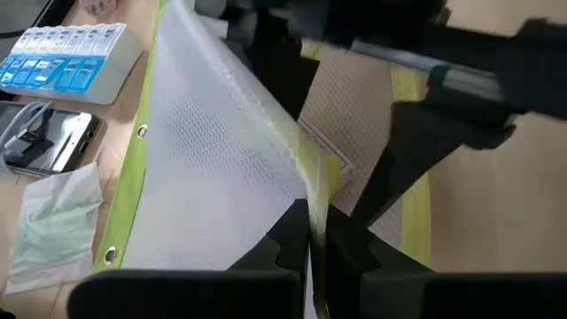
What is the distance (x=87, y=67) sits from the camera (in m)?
0.29

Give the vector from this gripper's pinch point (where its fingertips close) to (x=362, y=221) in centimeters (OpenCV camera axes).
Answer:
(2.5, 0.8, 2.2)

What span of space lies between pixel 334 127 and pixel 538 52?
0.496 feet

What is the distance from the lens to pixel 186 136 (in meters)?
0.20

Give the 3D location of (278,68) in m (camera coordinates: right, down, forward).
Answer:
(-0.004, -0.049, 0.151)

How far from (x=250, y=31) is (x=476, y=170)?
156mm

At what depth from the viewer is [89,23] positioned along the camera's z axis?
1.298ft

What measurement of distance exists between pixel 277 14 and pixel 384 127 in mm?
113

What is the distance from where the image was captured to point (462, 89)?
0.290 ft

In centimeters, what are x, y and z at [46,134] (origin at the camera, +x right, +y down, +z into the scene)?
(-25.1, -2.9, 29.7)

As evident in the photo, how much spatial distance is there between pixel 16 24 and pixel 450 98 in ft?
1.89

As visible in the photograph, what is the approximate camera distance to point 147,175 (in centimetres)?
23.3

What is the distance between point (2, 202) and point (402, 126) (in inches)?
15.37

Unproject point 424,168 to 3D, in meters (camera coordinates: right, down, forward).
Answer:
(0.051, 0.003, 0.104)

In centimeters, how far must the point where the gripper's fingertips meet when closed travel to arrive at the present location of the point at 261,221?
5.8

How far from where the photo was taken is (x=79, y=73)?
0.29 m

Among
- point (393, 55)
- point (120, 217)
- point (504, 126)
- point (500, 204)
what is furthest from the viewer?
point (120, 217)

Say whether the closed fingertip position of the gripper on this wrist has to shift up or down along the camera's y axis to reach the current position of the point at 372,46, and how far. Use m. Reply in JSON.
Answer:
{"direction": "up", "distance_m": 0.066}

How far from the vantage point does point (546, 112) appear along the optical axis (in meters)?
0.07

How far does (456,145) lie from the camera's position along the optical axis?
0.305 ft

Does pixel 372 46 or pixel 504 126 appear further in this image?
pixel 372 46

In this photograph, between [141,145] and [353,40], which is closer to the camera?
[353,40]

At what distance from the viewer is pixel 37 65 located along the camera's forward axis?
1.058ft

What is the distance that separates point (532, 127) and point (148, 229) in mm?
277

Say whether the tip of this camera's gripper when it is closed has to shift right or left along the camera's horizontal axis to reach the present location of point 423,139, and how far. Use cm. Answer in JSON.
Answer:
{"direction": "right", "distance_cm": 3.8}

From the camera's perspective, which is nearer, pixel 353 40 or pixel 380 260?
pixel 380 260

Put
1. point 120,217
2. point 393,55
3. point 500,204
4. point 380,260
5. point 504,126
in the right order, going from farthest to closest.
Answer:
point 120,217
point 500,204
point 393,55
point 504,126
point 380,260
